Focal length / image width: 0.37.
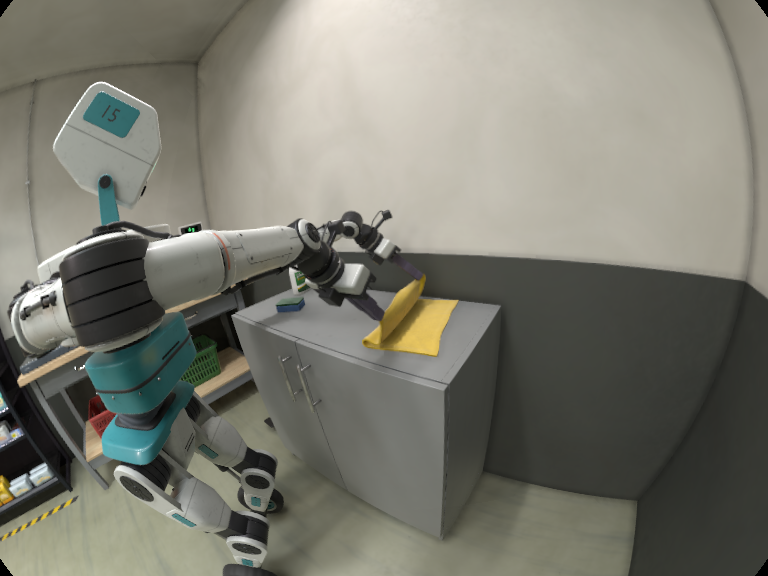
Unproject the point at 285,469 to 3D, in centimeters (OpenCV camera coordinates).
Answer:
(-50.9, 93.8, 119.5)

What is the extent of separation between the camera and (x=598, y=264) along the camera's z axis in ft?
1.96

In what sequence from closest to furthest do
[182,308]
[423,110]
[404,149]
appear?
[423,110], [404,149], [182,308]

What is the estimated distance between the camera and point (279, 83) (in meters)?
1.04

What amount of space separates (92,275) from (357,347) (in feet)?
1.99

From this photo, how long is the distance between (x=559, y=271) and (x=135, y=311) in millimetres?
843

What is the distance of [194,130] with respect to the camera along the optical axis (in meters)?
1.64

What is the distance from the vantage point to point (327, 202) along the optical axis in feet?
3.61

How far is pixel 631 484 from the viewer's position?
0.63m

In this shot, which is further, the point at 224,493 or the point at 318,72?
the point at 224,493

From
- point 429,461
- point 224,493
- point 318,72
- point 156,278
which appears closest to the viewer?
point 156,278

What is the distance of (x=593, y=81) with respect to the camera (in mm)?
438

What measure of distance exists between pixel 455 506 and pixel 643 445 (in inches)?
28.76

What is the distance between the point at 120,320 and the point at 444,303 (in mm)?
828

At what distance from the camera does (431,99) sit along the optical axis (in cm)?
71.7

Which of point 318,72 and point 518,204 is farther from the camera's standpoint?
point 318,72

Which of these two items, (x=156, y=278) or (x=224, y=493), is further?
(x=224, y=493)

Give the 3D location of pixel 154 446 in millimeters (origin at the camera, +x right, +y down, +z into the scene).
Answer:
(-506, 349, 408)

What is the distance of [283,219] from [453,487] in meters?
1.33

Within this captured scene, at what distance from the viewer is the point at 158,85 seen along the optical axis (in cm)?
127.4

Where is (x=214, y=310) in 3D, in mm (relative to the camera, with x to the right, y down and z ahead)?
(-1033, 137, 1512)

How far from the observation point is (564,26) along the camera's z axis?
405 mm

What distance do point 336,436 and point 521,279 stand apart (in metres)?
0.75
